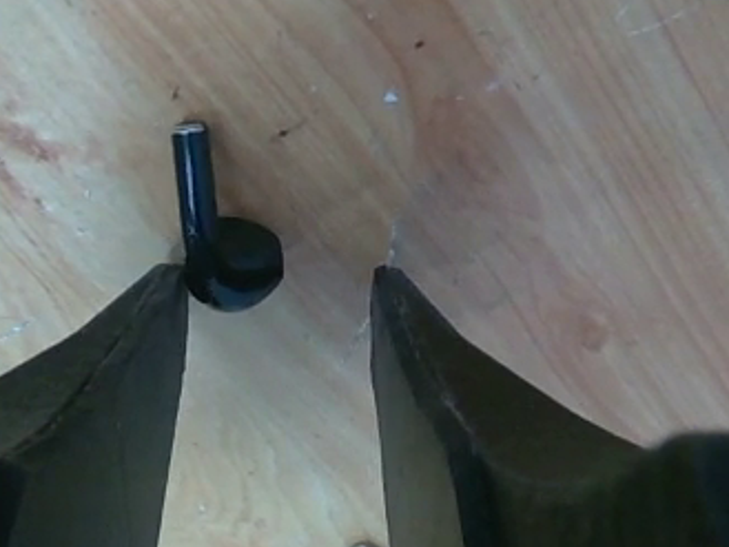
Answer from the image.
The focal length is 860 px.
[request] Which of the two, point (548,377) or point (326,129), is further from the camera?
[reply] Point (548,377)
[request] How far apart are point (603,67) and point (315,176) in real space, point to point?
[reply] 1.9 in
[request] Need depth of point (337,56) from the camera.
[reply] 5.1 in
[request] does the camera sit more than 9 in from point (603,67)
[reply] No
